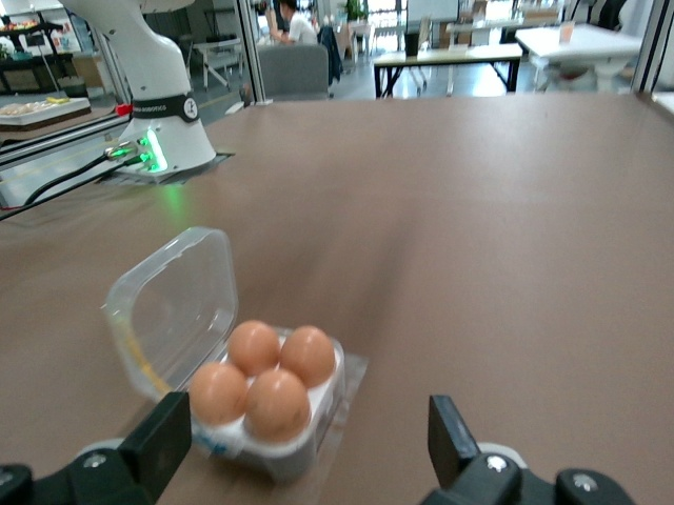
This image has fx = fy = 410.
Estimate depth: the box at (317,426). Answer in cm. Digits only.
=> 26.3
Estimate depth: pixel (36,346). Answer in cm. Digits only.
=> 39.7
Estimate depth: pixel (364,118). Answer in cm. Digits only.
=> 110.2
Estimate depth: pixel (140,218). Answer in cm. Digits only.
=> 64.9
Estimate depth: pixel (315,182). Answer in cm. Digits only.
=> 71.9
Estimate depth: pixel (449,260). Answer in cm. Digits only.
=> 47.0
